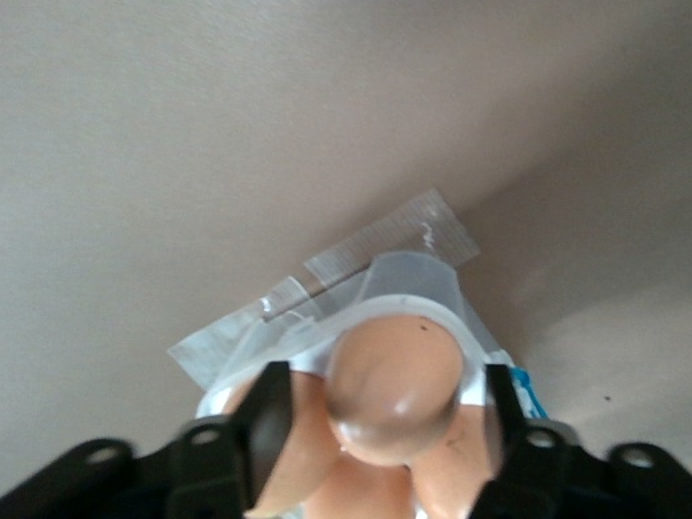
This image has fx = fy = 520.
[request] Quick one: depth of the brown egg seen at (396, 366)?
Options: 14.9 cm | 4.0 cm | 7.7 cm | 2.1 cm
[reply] 14.9 cm
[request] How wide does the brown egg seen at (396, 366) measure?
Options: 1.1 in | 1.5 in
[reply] 1.5 in
